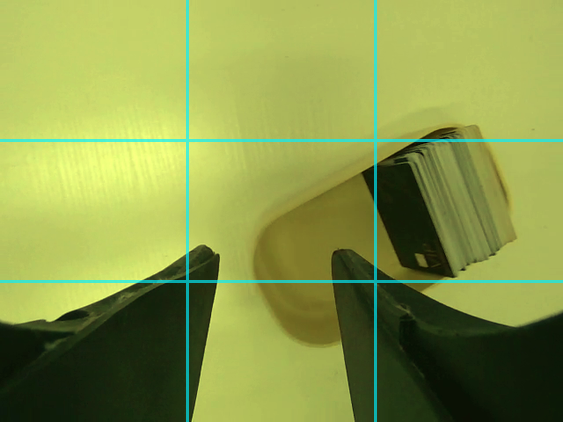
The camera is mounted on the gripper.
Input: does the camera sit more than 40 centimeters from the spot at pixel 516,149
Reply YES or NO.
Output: NO
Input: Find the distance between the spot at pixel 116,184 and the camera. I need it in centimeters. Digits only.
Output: 25.2
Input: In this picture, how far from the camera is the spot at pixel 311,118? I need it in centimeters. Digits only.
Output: 27.6
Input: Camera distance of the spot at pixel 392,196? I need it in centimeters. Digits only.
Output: 26.0
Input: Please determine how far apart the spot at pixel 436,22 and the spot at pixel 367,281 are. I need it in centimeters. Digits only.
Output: 28.5
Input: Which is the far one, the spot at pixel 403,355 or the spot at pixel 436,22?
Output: spot at pixel 436,22
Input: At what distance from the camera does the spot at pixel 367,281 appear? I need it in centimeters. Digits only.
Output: 9.9
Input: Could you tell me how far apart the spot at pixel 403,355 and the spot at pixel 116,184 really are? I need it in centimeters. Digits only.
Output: 24.0
